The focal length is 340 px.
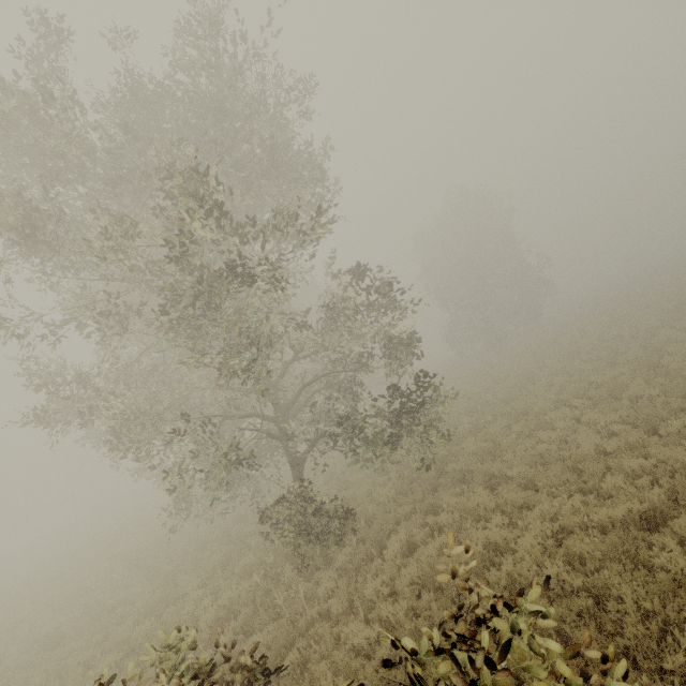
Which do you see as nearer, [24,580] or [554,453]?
[554,453]

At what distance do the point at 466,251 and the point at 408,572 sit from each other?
33.6 m

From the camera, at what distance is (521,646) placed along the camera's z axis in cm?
240

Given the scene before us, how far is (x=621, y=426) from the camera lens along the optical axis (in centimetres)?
958

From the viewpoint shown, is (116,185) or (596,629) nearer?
(596,629)

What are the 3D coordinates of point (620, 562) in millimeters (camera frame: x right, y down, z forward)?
(4689, 3710, 5805)

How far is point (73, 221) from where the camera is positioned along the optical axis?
34.3 feet

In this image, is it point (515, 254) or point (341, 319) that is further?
point (515, 254)

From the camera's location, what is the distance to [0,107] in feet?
26.9

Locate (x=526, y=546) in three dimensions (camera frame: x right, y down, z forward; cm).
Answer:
(352, 389, 657)

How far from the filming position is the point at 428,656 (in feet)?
8.73

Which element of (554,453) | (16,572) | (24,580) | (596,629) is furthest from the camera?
(16,572)

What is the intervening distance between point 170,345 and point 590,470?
1142 centimetres

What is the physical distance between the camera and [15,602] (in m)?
20.0

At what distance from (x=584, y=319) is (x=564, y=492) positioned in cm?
2640

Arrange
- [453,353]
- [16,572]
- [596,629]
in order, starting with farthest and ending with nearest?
[453,353]
[16,572]
[596,629]

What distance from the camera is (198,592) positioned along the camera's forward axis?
36.3ft

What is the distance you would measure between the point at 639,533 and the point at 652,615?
1.98 meters

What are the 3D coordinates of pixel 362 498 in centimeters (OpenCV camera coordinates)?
(74, 581, 1278)

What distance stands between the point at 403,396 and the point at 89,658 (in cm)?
1213
